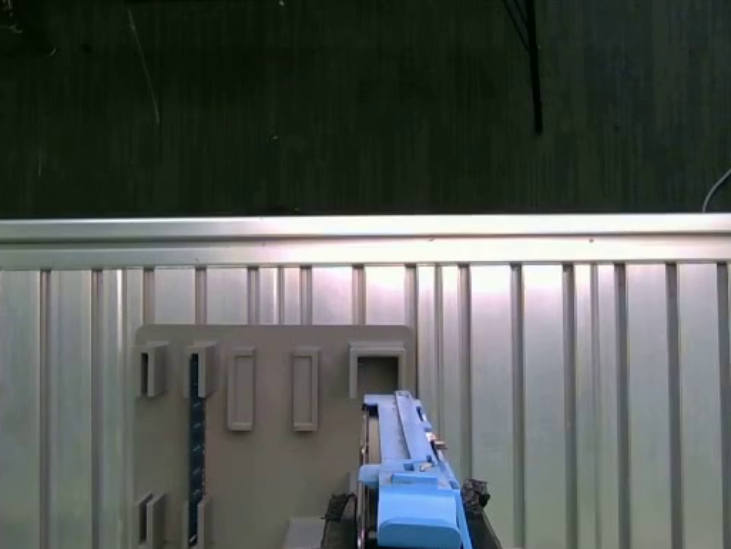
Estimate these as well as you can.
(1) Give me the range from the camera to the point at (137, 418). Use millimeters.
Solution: 410
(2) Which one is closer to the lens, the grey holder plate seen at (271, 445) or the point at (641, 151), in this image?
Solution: grey holder plate seen at (271, 445)
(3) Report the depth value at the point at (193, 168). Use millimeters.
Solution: 1217
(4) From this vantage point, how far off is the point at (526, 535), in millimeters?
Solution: 416
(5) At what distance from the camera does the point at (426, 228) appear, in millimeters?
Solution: 422
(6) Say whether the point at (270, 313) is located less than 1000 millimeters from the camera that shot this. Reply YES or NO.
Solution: YES
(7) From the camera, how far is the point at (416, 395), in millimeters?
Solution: 418
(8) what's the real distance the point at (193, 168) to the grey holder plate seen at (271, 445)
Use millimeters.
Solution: 934
